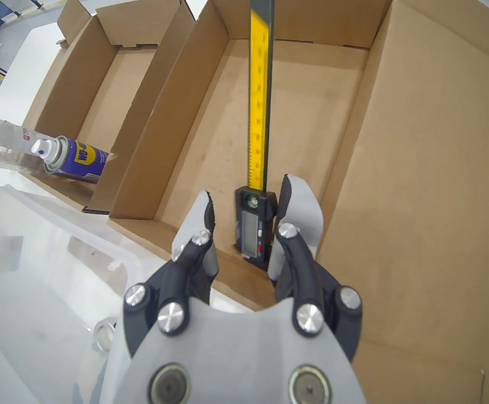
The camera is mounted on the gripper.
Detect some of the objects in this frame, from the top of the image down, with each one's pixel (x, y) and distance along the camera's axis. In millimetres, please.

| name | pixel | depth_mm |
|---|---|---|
| brown cardboard box | [101, 89] | 347 |
| brown cardboard box | [382, 109] | 143 |
| blue WD-40 spray can | [62, 156] | 196 |
| metal ring | [104, 331] | 241 |

